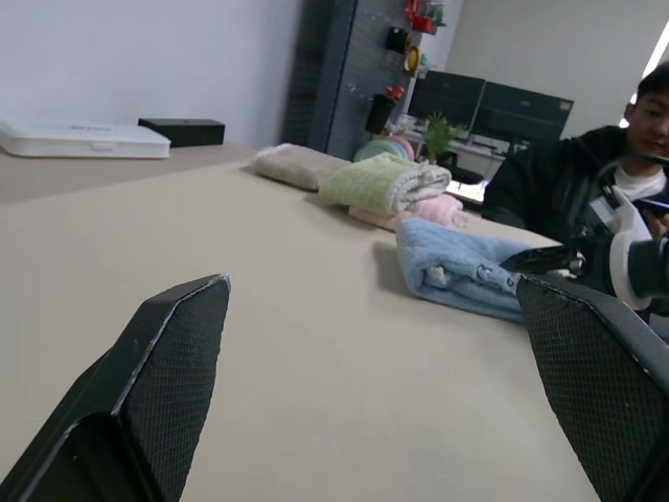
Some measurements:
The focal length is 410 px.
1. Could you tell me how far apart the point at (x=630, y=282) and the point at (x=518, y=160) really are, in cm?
about 91.8 centimeters
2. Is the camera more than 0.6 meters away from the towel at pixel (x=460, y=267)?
no
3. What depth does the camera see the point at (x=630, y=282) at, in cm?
about 30.3 centimeters
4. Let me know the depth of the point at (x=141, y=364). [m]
about 0.062 meters
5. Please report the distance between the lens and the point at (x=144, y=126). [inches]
about 25.2 inches
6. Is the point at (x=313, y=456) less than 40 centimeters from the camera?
yes
